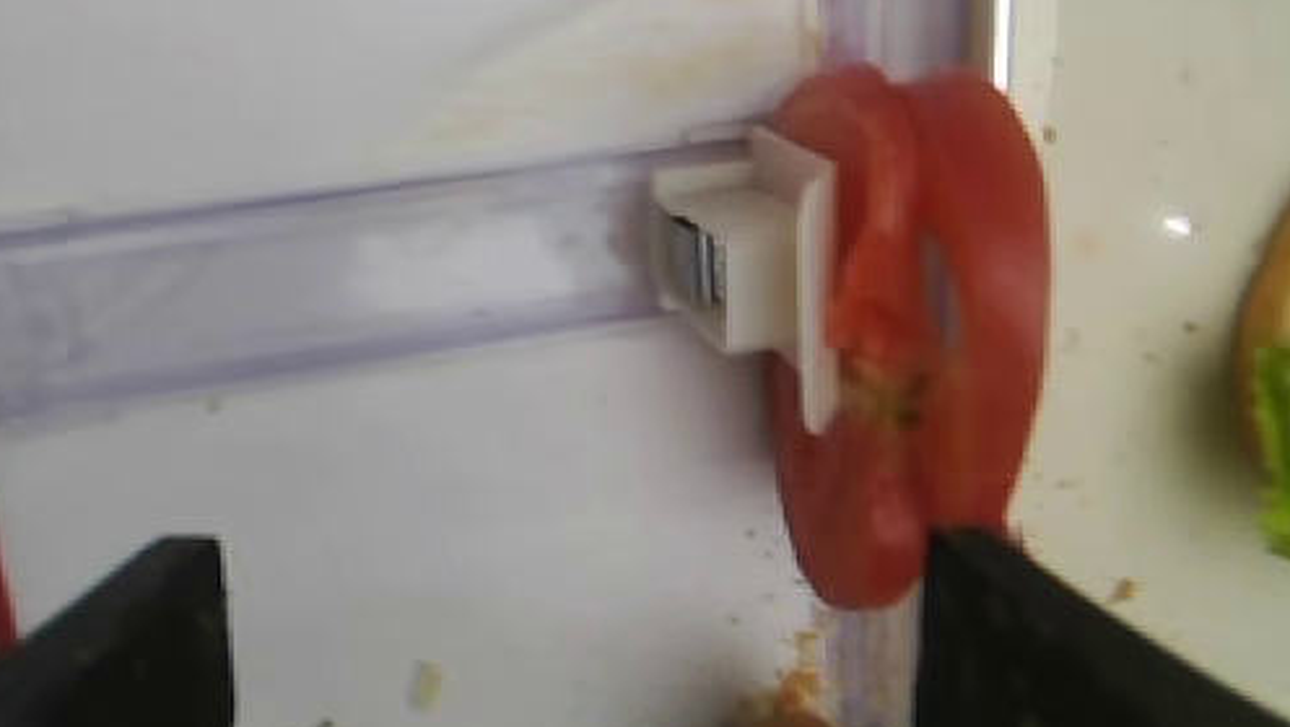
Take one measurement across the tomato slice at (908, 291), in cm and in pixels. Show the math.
True span ≈ 8.0 cm
Edge pixels: (903, 594), (913, 83)
Span in the image = √((913 - 903)² + (594 - 83)²) = 511 px
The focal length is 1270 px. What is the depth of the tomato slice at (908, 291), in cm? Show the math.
Distance = focal length × true span / span in the image = 1270 × 8.0 / 511 = 19.9 cm
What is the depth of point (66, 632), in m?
0.096
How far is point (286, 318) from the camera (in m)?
0.226
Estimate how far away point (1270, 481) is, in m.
0.240
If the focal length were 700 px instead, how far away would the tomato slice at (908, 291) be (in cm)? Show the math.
Distance = focal length × true span / span in the image = 700 × 8.0 / 511 = 11.0 cm
